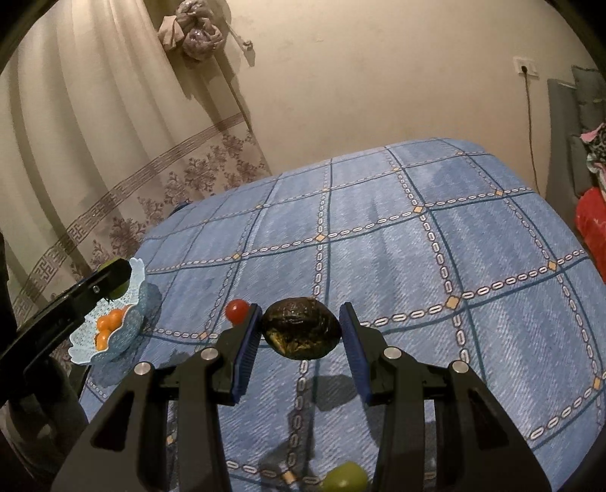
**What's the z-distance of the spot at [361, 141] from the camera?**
The spot at [361, 141] sits about 101.2 centimetres away.

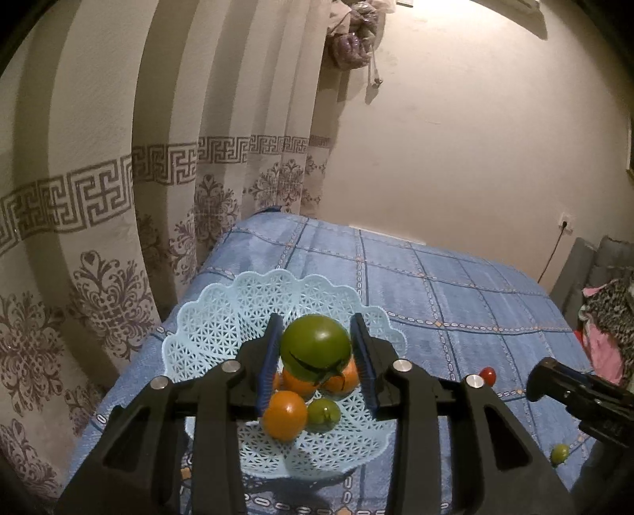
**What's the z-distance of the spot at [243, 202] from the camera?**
The spot at [243, 202] sits about 59.9 centimetres away.

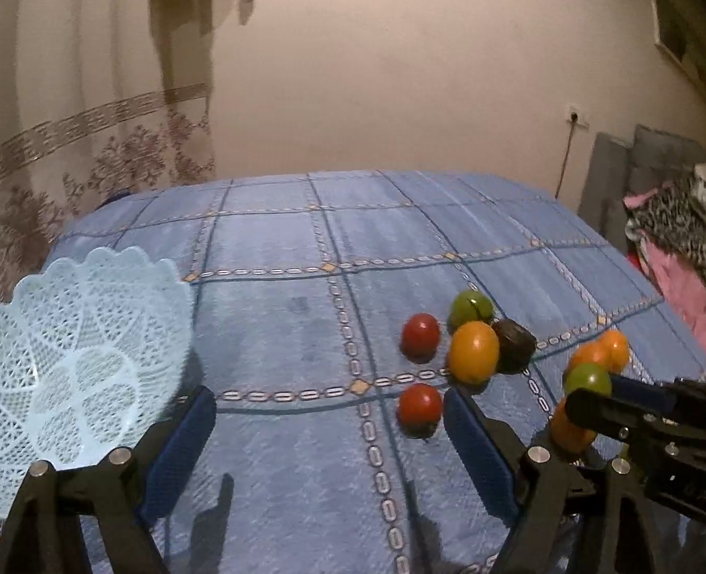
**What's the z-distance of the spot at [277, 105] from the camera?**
The spot at [277, 105] sits about 96.4 centimetres away.

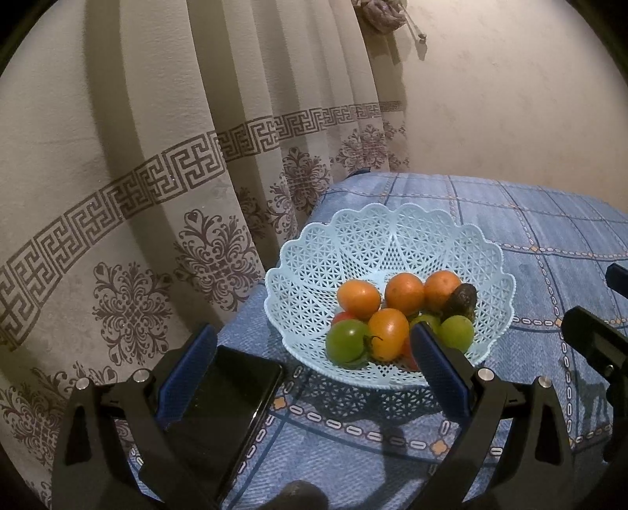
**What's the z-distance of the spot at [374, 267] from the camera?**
The spot at [374, 267] sits about 27.1 centimetres away.

